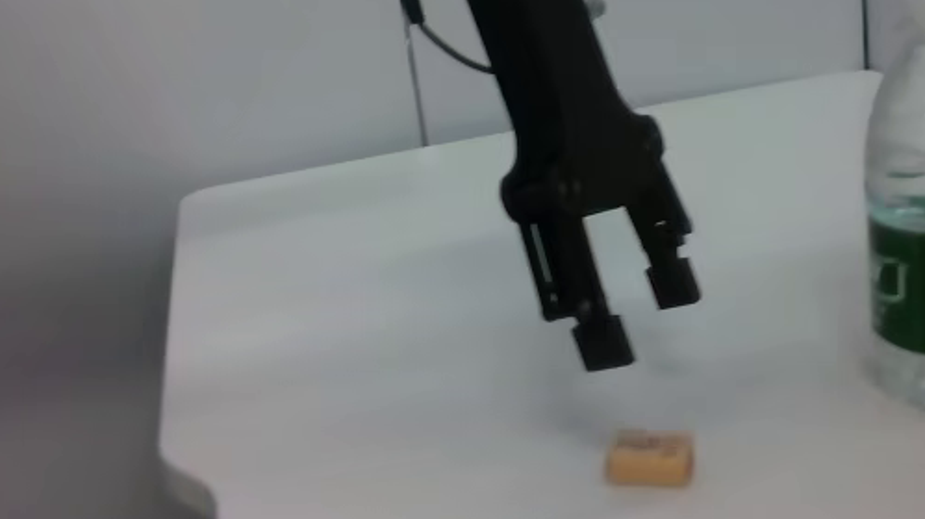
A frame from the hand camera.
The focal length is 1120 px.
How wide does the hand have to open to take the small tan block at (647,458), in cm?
Around 2.1 centimeters, I'd say.

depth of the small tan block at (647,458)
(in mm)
434 millimeters, roughly.

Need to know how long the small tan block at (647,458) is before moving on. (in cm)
I'd put the small tan block at (647,458) at 3.4 centimeters.

